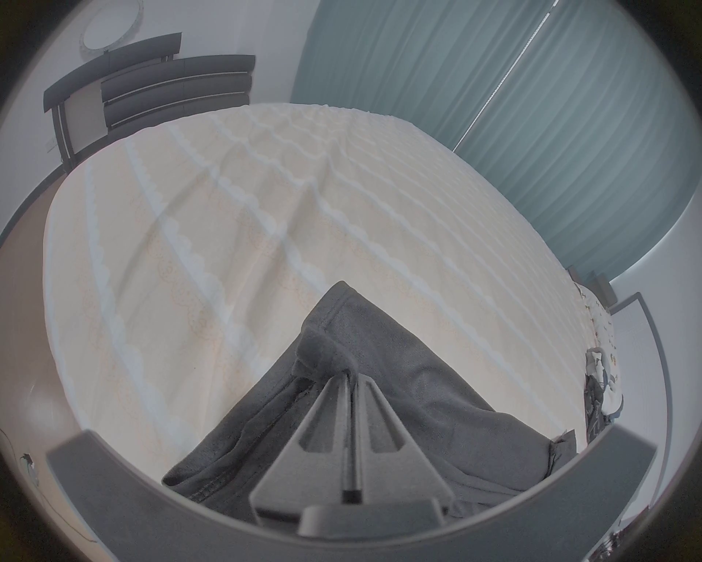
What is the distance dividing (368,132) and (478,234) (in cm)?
40.8

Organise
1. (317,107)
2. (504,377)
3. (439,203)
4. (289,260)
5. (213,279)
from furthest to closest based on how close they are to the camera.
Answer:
(317,107) > (439,203) > (504,377) > (289,260) > (213,279)

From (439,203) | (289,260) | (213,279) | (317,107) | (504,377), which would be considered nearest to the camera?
(213,279)

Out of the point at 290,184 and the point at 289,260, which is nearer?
the point at 289,260

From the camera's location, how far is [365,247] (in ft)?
0.66

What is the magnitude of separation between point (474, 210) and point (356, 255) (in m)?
0.41

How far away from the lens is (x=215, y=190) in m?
0.17

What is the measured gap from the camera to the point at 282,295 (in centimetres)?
14.2

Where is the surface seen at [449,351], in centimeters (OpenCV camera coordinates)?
(10.0, 7.1, 17.1)

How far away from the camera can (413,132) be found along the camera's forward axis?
27.72 inches

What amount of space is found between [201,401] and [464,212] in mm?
505

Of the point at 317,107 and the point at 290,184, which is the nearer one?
the point at 290,184

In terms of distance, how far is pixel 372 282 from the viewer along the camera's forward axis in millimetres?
181

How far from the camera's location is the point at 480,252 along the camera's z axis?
0.31 m

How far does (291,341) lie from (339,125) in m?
0.53

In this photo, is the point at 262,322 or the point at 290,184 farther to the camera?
the point at 290,184

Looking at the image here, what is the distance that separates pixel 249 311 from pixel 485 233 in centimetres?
46.0

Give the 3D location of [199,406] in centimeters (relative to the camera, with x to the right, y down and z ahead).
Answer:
(-8.9, 7.4, 8.0)

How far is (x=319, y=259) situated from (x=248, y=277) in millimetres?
64

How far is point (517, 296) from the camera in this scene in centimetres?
28.8

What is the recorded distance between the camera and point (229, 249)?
14.1 cm

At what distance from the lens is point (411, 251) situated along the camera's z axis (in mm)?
227

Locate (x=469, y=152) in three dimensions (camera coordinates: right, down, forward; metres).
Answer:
(0.833, -0.898, 1.029)
